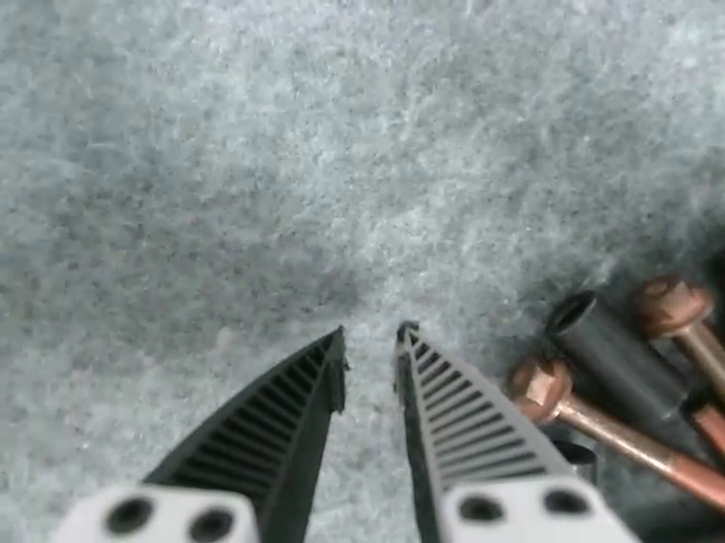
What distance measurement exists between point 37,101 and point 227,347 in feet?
0.323

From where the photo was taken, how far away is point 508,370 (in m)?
0.151

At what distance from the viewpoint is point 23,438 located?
157 mm

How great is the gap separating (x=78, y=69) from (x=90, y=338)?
8.4 centimetres

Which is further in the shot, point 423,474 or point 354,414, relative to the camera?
point 354,414

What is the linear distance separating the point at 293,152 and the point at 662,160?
110 mm

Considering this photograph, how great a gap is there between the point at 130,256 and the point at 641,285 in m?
0.153

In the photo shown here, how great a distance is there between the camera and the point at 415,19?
0.157 m

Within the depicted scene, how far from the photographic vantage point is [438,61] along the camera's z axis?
156 mm

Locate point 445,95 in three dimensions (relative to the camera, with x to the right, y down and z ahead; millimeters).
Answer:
(25, -54, 155)

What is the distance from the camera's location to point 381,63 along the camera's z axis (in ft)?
0.514

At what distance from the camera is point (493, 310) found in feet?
0.498

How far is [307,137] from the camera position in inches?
6.17

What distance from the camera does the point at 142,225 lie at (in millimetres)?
158

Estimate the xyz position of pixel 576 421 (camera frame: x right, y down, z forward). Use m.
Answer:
(0.059, 0.041, 0.142)

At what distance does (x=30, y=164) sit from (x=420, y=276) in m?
0.127

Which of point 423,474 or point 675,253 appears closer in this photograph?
point 423,474

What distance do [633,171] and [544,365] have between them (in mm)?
64

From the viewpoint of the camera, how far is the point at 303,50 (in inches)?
6.22

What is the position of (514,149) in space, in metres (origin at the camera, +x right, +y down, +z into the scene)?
(0.046, -0.037, 0.154)

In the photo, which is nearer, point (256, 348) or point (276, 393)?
point (276, 393)
